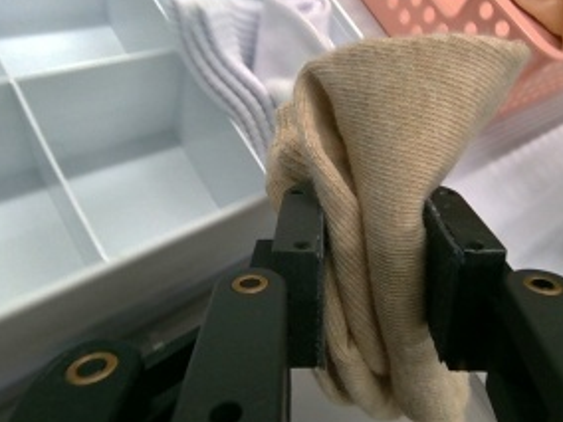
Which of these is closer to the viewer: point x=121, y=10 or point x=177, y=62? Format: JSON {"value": "point x=177, y=62"}
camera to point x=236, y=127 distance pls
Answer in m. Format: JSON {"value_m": 0.166}
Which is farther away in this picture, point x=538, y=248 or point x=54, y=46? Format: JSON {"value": "point x=538, y=248"}
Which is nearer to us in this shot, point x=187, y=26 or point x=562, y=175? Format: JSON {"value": "point x=187, y=26"}
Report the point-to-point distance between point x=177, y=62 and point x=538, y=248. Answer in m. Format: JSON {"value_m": 0.243}
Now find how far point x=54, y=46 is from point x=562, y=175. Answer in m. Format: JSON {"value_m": 0.343}
